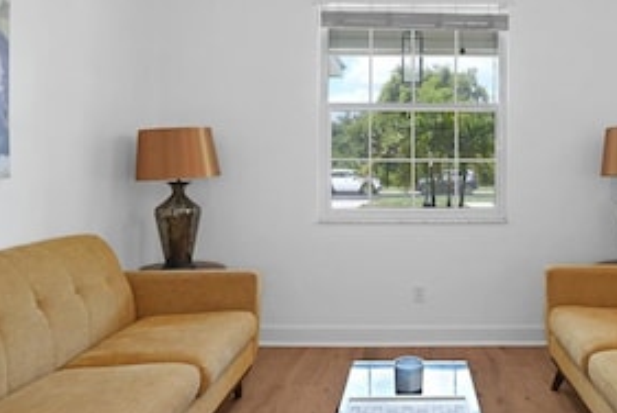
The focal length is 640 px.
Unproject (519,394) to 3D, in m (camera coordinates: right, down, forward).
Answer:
(1.11, 0.98, 3.26)

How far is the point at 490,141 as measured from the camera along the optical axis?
166 inches

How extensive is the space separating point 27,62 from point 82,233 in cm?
90

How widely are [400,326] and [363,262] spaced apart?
49 cm

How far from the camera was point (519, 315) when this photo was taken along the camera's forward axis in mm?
4132

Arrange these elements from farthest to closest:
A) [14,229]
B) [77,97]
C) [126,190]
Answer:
[126,190]
[77,97]
[14,229]

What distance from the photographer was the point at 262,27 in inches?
169

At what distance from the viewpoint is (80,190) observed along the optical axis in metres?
3.59

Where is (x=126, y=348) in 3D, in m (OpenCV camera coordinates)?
(-0.71, 0.57, 2.80)

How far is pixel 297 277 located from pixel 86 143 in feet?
5.05

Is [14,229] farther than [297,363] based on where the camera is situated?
No

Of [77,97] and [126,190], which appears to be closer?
[77,97]

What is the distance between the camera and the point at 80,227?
3596 millimetres

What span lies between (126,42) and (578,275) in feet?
9.79

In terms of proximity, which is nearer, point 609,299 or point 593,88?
point 609,299

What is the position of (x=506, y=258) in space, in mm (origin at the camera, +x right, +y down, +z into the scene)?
(1331, 344, 4127)

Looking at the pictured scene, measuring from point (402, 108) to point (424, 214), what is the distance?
73cm

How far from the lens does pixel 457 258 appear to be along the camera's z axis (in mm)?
4183

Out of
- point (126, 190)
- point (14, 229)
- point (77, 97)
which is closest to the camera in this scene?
point (14, 229)

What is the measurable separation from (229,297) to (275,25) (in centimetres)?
189

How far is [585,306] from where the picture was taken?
324 cm

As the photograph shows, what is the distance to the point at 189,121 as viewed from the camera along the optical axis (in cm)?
442

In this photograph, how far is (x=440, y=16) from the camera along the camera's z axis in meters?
4.11
